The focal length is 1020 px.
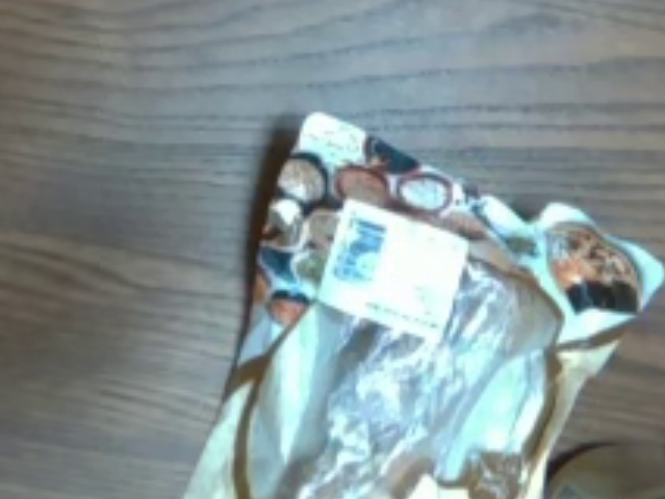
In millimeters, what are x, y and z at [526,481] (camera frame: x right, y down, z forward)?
(74, 90, 414)

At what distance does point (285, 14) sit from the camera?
1.283 ft

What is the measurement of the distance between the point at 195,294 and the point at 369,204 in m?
0.078

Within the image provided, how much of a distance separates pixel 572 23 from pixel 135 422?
234 mm

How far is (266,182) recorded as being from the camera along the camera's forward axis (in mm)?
395

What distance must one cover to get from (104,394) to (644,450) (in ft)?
0.725

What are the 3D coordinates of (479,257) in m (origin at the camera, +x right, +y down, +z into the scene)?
(0.052, 0.002, 0.382)

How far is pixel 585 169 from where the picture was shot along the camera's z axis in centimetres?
42.1

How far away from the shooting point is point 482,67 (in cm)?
40.9

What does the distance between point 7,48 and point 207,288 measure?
0.394ft

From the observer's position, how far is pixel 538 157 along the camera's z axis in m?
0.416

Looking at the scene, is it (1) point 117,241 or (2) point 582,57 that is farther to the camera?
(2) point 582,57

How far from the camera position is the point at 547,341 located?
402 mm

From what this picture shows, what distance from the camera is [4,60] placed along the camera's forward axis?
371mm

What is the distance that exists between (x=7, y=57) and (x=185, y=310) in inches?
4.68

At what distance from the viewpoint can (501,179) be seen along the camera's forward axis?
1.358ft

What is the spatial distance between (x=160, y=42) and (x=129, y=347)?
0.390 feet

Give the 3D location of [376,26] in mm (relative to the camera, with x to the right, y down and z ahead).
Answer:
(16, -88, 399)

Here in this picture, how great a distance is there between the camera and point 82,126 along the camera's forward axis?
0.379 meters
